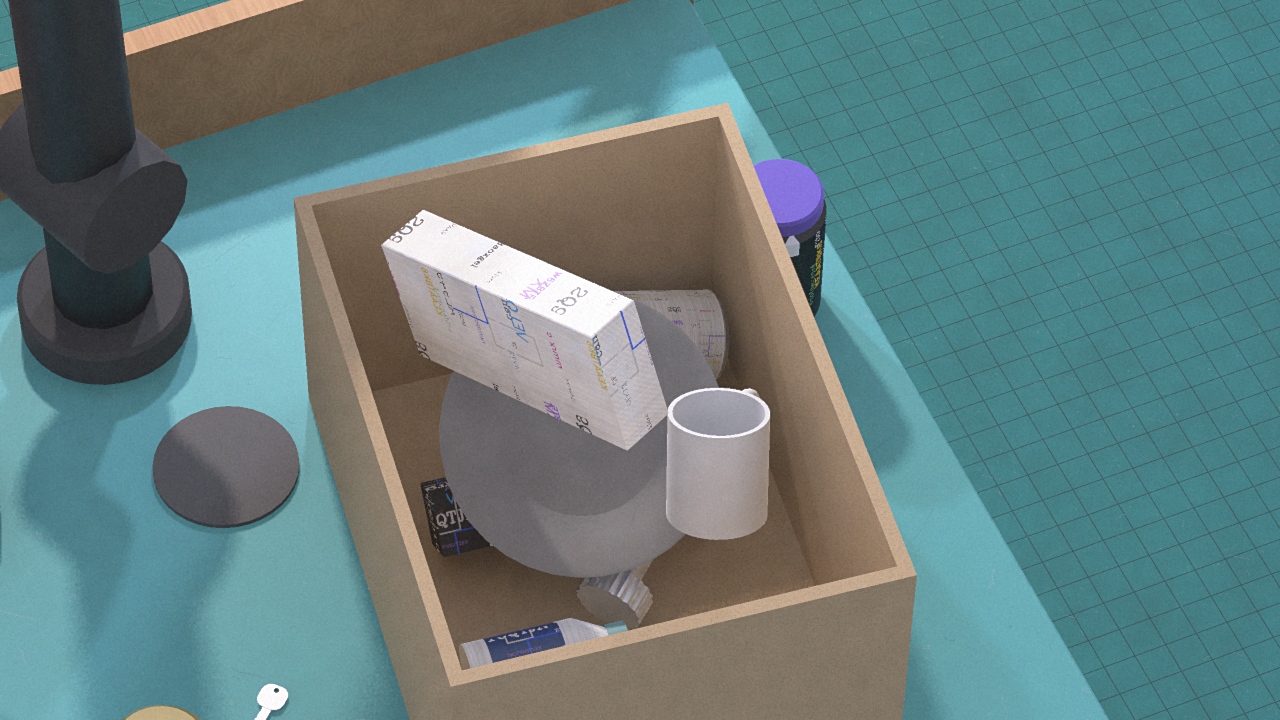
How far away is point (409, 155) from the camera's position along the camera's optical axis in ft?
11.13

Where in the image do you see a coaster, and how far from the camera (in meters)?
[226,467], 3.216 meters

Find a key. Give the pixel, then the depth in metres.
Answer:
[271, 700], 3.103 metres

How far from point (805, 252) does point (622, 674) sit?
0.44 meters

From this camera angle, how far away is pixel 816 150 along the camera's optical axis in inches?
171.89

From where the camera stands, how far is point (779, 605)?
2.89 m

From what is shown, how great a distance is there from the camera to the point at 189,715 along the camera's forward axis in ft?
9.69

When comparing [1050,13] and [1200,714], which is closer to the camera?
[1200,714]

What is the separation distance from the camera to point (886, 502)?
294.0 cm

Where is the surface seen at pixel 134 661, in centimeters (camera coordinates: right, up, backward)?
(-33.8, -20.2, -312.4)

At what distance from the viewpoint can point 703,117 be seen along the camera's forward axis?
312.9 centimetres

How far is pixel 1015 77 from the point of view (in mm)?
4423

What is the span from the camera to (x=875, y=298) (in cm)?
426.1

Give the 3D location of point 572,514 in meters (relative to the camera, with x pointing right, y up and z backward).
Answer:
(-0.045, -0.103, -3.111)

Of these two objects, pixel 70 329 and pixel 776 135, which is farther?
pixel 776 135

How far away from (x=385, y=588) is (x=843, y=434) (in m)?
0.33

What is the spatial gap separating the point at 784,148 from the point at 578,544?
1.32 metres

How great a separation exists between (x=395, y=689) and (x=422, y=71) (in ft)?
1.78

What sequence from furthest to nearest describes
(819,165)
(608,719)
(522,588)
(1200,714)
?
(819,165) > (1200,714) > (522,588) > (608,719)
